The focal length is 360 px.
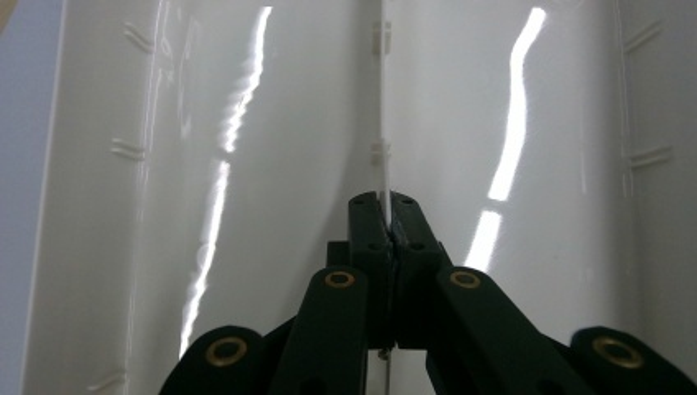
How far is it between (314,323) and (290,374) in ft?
0.039

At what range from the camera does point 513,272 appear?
0.544ft

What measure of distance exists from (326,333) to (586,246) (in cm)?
15.9

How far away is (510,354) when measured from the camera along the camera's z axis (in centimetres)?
5.5

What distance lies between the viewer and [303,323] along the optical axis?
6.2 centimetres

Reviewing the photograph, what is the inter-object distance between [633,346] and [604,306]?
5.02 inches

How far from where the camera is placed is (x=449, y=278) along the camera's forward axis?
0.076 m

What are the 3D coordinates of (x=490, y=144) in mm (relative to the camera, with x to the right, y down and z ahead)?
(69, -26, 172)

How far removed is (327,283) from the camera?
0.074m

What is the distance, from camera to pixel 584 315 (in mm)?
163

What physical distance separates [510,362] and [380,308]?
0.034m

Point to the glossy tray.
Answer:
(247,165)

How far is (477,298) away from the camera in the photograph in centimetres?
7.0

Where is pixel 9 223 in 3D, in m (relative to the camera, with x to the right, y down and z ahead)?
(-0.261, 0.019, 0.272)

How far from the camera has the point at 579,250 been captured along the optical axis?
0.168 meters
